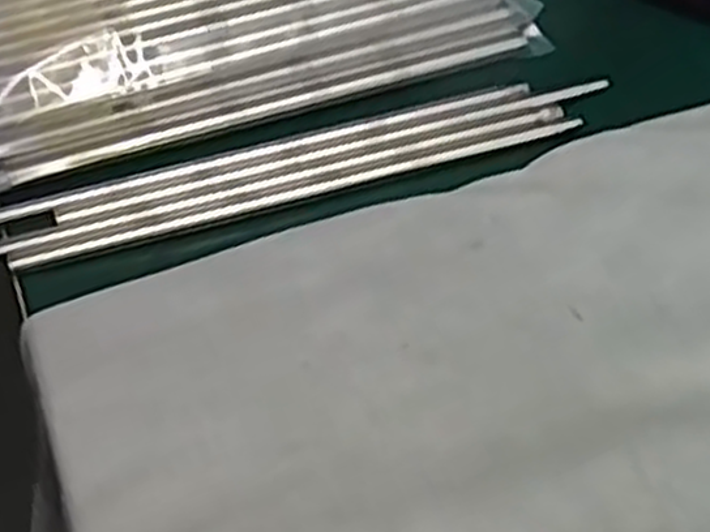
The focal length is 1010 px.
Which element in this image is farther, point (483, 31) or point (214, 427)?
point (483, 31)

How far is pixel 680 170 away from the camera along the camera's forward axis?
0.403 meters

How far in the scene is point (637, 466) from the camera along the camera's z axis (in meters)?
0.337

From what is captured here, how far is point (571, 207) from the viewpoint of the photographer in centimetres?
39.2

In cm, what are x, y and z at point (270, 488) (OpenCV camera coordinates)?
(-2.8, 6.8, 32.5)

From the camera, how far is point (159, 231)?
14.83 inches

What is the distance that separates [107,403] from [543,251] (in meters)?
0.164

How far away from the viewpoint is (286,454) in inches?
13.08

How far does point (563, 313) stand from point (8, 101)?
0.691 feet

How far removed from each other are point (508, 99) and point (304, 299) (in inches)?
4.95

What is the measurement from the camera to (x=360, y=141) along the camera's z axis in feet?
1.324

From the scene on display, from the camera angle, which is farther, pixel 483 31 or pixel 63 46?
pixel 483 31

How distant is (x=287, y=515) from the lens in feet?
1.048

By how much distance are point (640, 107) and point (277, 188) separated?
15.0 centimetres

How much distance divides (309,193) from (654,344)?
12.9 cm

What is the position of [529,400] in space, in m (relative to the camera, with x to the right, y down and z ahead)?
(0.053, 0.042, 0.349)

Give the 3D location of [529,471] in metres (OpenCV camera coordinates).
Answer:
(0.050, 0.061, 0.333)

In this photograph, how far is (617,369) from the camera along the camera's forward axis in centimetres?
35.9

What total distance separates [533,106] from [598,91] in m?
0.030

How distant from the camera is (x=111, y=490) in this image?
31.9cm

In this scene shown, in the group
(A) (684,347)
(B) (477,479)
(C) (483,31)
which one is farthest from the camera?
(C) (483,31)

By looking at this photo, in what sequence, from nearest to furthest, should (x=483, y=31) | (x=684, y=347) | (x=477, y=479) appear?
(x=477, y=479) < (x=684, y=347) < (x=483, y=31)
